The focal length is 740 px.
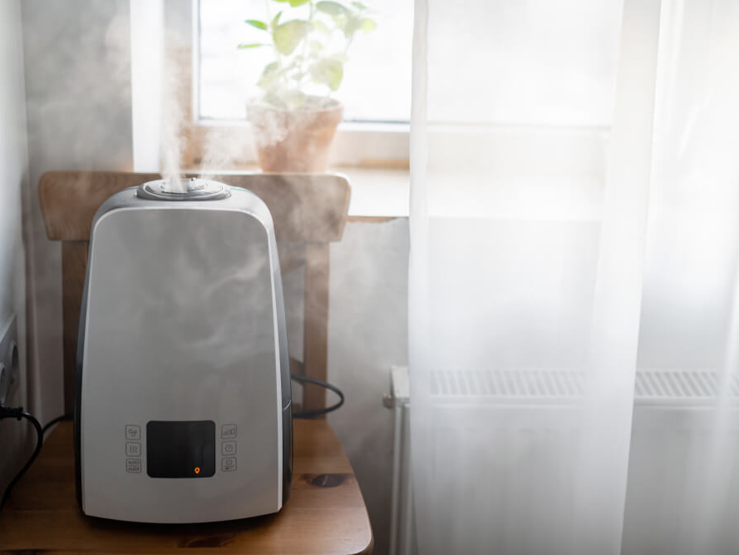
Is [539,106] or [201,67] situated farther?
[201,67]

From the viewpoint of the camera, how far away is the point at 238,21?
125cm

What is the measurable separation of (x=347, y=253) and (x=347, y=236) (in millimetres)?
28

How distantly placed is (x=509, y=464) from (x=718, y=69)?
612 mm

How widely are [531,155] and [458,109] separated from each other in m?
0.11

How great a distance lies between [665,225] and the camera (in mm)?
993

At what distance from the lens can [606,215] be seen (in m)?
0.95

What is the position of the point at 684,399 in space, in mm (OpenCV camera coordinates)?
(464, 180, 1080)

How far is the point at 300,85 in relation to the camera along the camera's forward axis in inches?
48.0

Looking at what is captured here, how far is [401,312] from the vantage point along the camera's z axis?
1230mm

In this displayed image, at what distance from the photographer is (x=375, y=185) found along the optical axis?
1317mm

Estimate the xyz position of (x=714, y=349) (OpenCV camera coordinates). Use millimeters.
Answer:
(498, 103, 1058)

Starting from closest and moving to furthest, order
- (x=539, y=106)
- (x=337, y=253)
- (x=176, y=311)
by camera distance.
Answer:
1. (x=176, y=311)
2. (x=539, y=106)
3. (x=337, y=253)

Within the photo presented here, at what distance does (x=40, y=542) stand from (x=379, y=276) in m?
0.61

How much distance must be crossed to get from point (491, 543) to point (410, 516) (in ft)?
0.42

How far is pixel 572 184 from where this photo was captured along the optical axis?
0.97 m

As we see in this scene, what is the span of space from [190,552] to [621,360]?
0.59m

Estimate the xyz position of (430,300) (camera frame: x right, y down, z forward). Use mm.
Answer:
(83, 32, 1006)

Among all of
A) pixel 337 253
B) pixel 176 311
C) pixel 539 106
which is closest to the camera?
pixel 176 311

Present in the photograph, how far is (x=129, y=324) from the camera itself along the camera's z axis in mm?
797

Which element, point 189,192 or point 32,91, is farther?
point 32,91

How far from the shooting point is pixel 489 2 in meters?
0.91

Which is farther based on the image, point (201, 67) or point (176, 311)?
point (201, 67)
